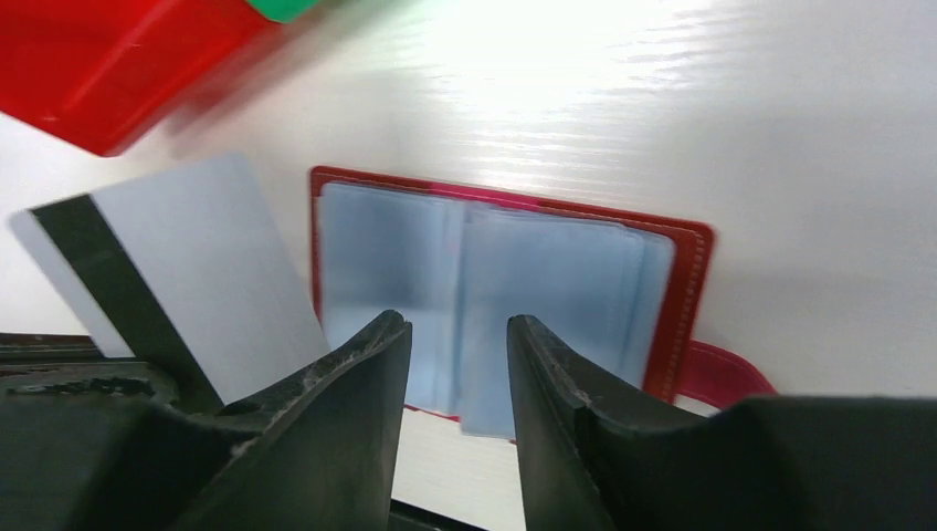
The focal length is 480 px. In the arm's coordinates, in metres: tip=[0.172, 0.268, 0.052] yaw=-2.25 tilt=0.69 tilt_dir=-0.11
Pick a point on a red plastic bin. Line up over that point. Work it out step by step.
Red plastic bin: at (83, 49)
Where the gripper would land: (499, 282)
Error right in the image ≈ -0.187 m
Error up in the image ≈ 0.089 m
Image right, in the arm's axes = (cos(yaw), sin(yaw)) = (cos(-2.25), sin(-2.25)) = (-0.628, -0.778)
Image up, in the arm's axes = (-sin(yaw), cos(yaw)) = (0.778, -0.628)
Move = error right × image right + error up × image up = -0.187 × (-0.628, -0.778) + 0.089 × (0.778, -0.628) = (0.187, 0.090) m
New position = tip + move = (0.172, 0.268) + (0.187, 0.090) = (0.359, 0.358) m
Distance to move = √(0.187² + 0.090²) = 0.208 m
Already lined up (within 0.02 m)? 0.208 ≥ 0.02, so no
